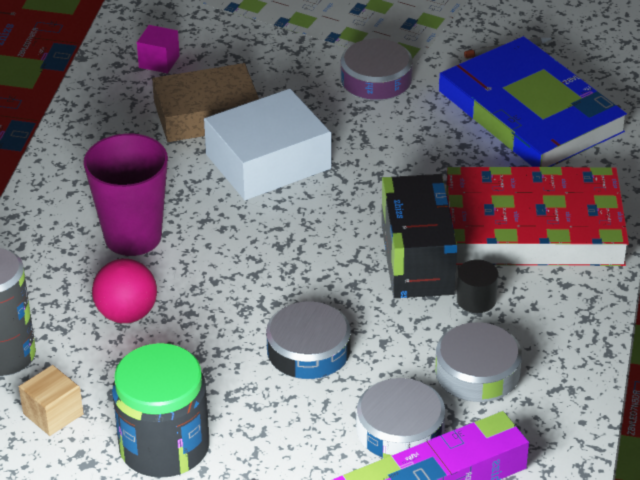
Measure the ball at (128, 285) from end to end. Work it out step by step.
Real size ≈ 6.5 cm
Opposite edges: (101, 313), (147, 268)
Size in the image = sqrt((147 - 101)^2 + (313 - 268)^2) = 64 px
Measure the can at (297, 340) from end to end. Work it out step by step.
Real size ≈ 8.4 cm
Opposite edges: (266, 340), (350, 340)
Size in the image = 350 - 266 = 84 px
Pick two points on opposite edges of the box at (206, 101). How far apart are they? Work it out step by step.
Real size ≈ 11.5 cm
Opposite edges: (157, 110), (256, 94)
Size in the image = sqrt((256 - 157)^2 + (110 - 94)^2) = 100 px
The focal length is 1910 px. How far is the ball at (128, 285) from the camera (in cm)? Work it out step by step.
Depth = focal length * real size / size in the image = 1910 * 6.5 / 64 = 194.0 cm
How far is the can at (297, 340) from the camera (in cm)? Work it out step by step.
Depth = focal length * real size / size in the image = 1910 * 8.4 / 84 = 191.0 cm
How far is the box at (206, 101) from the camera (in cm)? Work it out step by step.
Depth = focal length * real size / size in the image = 1910 * 11.5 / 100 = 219.7 cm
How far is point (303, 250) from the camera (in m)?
2.05
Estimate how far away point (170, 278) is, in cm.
202.0
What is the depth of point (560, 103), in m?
2.20
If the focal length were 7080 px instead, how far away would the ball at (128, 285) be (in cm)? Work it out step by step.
Depth = focal length * real size / size in the image = 7080 * 6.5 / 64 = 719.1 cm
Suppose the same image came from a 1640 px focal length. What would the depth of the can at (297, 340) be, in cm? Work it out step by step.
Depth = focal length * real size / size in the image = 1640 * 8.4 / 84 = 164.0 cm
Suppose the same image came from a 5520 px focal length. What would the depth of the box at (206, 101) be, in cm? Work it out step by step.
Depth = focal length * real size / size in the image = 5520 * 11.5 / 100 = 634.8 cm
